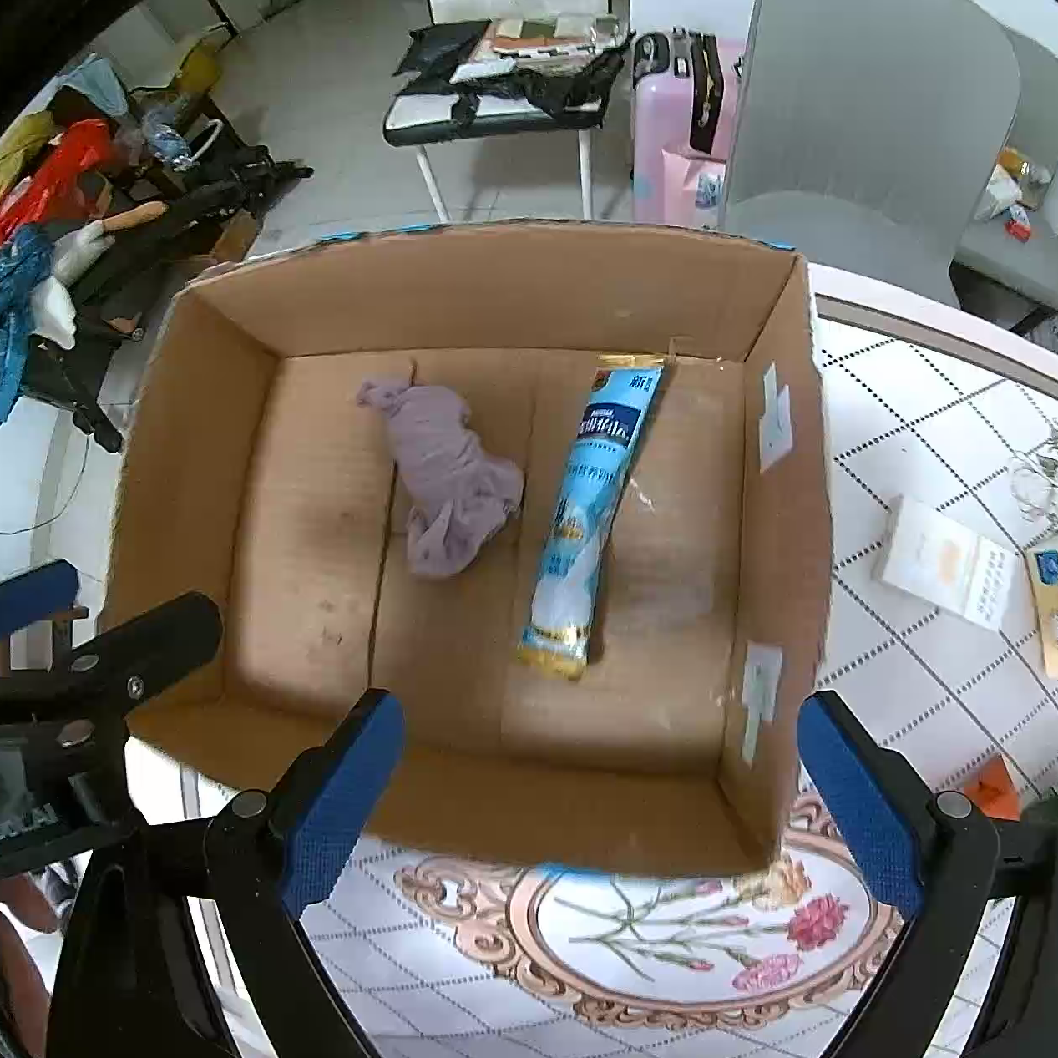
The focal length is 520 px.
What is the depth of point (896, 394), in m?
0.28
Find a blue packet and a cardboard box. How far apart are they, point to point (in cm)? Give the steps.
Blue packet: pixel (554, 642), depth ≈ 24.7 cm
Cardboard box: pixel (261, 495), depth ≈ 28.3 cm
Offset across the image ≈ 21.4 cm
Depth offset = 28.3 − 24.7 = 3.6 cm
Distance = √(offset across the image² + depth offset²) = √(21.4² + 3.6²) = 21.7 cm
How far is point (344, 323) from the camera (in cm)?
25.7
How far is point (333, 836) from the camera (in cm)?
7.3
